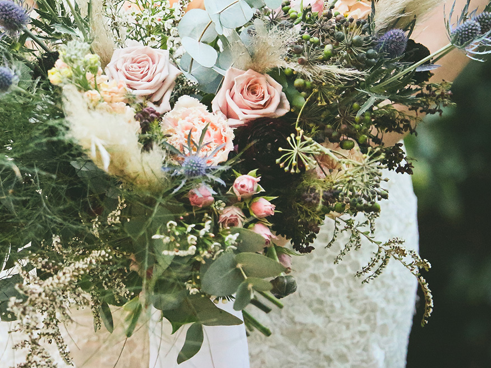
Length of the straight line joining the pink rose at pixel (248, 97) and the peach carnation at pixel (193, 126)?
1) 1.5 inches
2) 2.1 inches
2
How much jaw opening does the pink rose at pixel (248, 97) require?
1) 2.3 inches
2) 1.1 inches
1
Tell me the distance between the camera and the peach carnation at pixel (193, 126).
1) 15.2 inches
2) 73.1 inches
3) 160.2 inches
4) 33.3 inches
4
Tell me the actual length of the peach carnation at pixel (193, 126).
1) 2.4 inches
2) 1.2 inches
1
